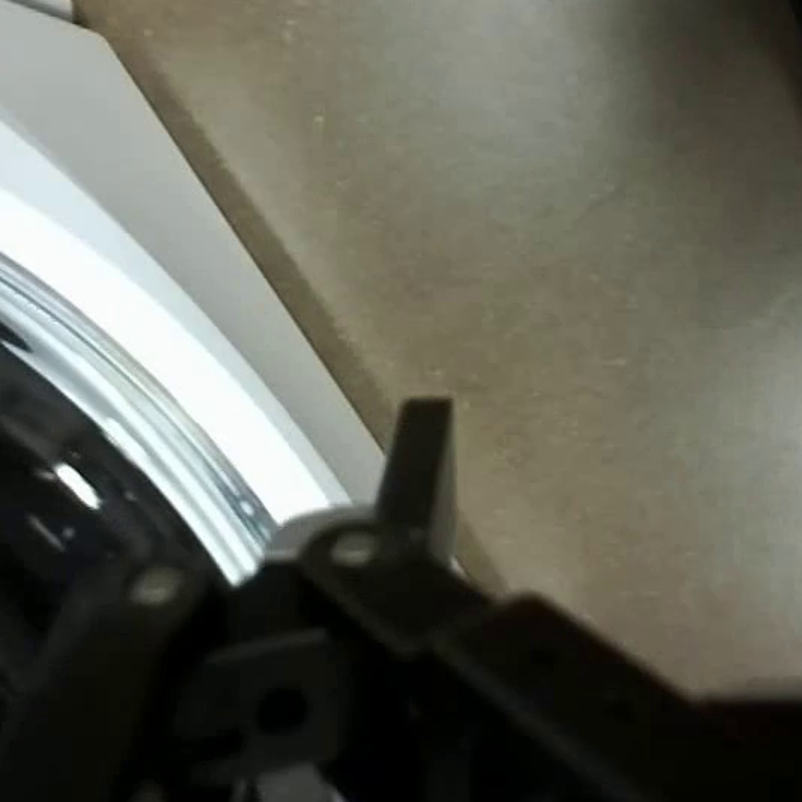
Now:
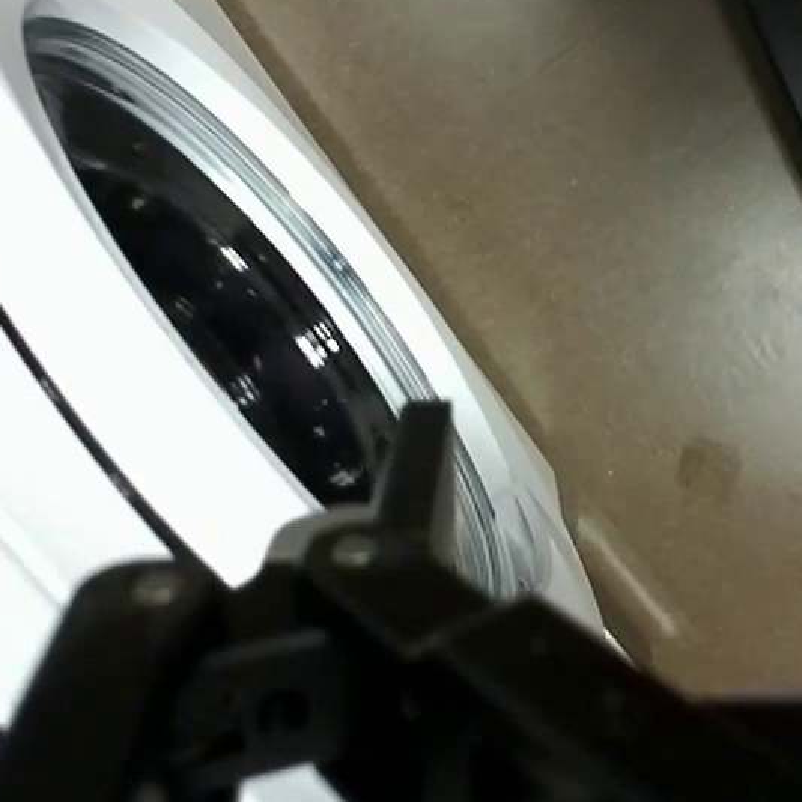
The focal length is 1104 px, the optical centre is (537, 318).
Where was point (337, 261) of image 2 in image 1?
[246, 500]
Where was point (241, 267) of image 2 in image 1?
[89, 501]
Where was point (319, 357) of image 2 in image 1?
hidden
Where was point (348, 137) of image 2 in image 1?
[332, 298]
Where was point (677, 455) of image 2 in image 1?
hidden
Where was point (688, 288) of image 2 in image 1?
[772, 503]
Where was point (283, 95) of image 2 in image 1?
[252, 244]
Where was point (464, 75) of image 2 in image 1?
[482, 223]
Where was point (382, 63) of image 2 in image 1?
[379, 206]
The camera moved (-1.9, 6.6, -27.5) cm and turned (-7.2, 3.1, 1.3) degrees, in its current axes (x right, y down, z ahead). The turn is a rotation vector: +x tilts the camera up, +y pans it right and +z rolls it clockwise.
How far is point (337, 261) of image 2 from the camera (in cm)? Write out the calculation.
In image 1: (246, 500)
Lens distortion: small
Corrected for the turn = (246, 500) rotated by (7.2, -3.1, -1.3) degrees = (188, 369)
Shift in x = 188 - 337 = -149 px
Pixels from centre = 188 - 537 = -349 px
Depth = (focal length × move right - pixels from centre × move ahead) / shift = (1104 × (-1.9) - (-349) × (-27.5)) / (-149) = (-2097.6 - 9597.5) / (-149) = -11695.1 / (-149) = 78.5 cm
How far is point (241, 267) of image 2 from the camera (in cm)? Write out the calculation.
In image 1: (89, 501)
Lens distortion: small
Corrected for the turn = (89, 501) rotated by (7.2, -3.1, -1.3) degrees = (27, 374)
Shift in x = 27 - 241 = -214 px
Pixels from centre = 27 - 537 = -510 px
Depth = (focal length × move right - pixels from centre × move ahead) / shift = (1104 × (-1.9) - (-510) × (-27.5)) / (-214) = (-2097.6 - 14025) / (-214) = -16122.6 / (-214) = 75.3 cm
